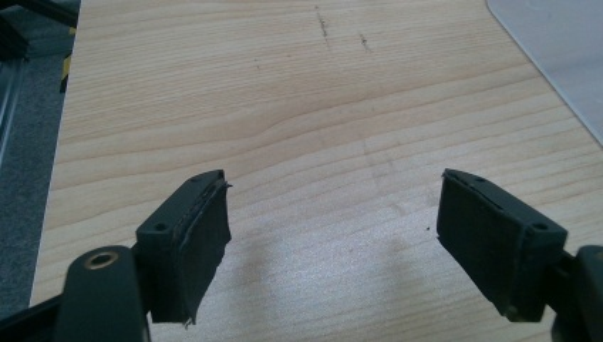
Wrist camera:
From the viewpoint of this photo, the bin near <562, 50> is 7 in away.
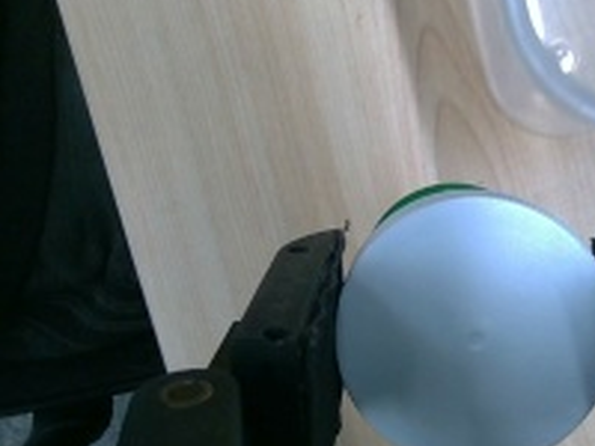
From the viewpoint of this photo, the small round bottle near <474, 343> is 3 in away.
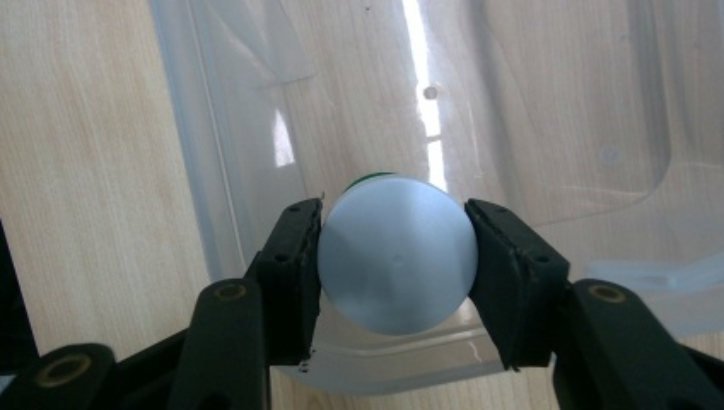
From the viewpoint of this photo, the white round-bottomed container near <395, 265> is 4 in away.
